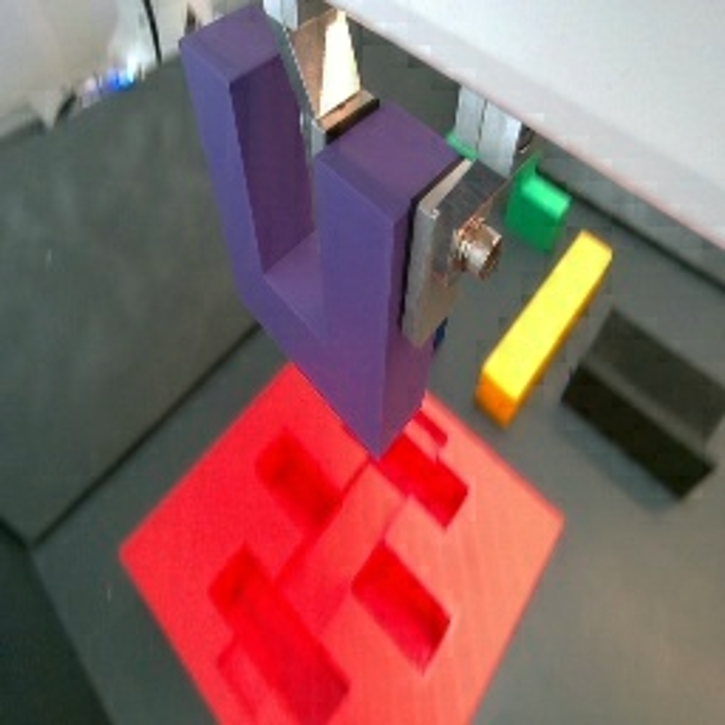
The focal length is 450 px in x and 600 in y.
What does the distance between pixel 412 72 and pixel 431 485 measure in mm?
415

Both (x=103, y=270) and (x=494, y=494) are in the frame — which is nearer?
(x=494, y=494)

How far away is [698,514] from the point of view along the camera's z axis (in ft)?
1.26

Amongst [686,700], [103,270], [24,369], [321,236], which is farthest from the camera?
[103,270]

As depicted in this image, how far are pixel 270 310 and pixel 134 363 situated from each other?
0.847 ft

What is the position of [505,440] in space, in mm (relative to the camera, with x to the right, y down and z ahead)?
(143, 53, 417)

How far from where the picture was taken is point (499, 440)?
0.42m

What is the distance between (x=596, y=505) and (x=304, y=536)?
0.26m

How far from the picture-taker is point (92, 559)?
1.196 feet

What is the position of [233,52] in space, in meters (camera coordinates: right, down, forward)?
(-0.041, -0.080, 0.150)

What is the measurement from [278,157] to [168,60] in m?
0.32

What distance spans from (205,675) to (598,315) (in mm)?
461

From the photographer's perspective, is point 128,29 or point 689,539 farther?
point 128,29

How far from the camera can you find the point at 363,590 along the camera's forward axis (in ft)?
1.13

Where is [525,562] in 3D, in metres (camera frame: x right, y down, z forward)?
(0.121, 0.104, 0.311)

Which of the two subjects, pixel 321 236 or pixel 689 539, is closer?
pixel 321 236

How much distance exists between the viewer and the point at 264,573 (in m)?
0.32

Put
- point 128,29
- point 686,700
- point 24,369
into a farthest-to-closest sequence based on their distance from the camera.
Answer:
point 128,29 → point 24,369 → point 686,700

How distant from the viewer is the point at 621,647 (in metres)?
0.34

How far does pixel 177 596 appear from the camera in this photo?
30.1 cm

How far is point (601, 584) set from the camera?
0.36 m

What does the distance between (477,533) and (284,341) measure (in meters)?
0.19

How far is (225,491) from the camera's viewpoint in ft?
1.10
